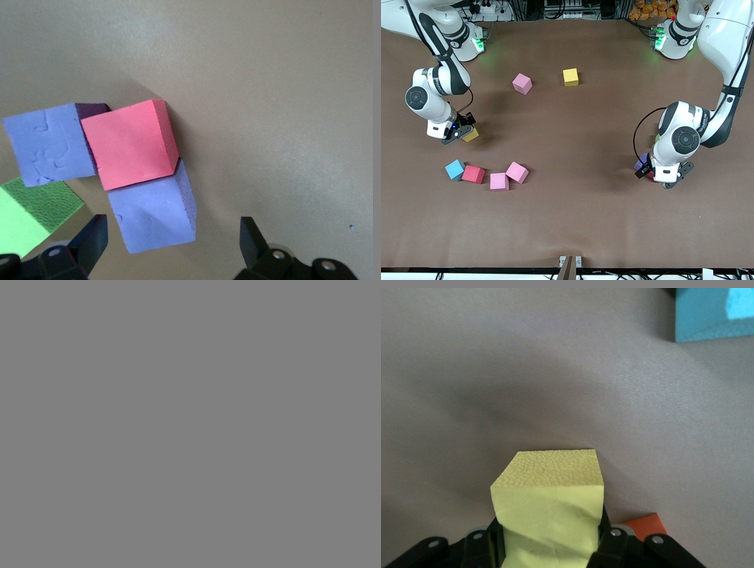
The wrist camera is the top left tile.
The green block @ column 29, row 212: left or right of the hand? left
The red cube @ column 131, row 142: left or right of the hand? left
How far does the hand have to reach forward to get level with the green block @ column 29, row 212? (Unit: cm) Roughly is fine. 3cm
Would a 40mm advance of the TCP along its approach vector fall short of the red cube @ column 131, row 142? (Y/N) N
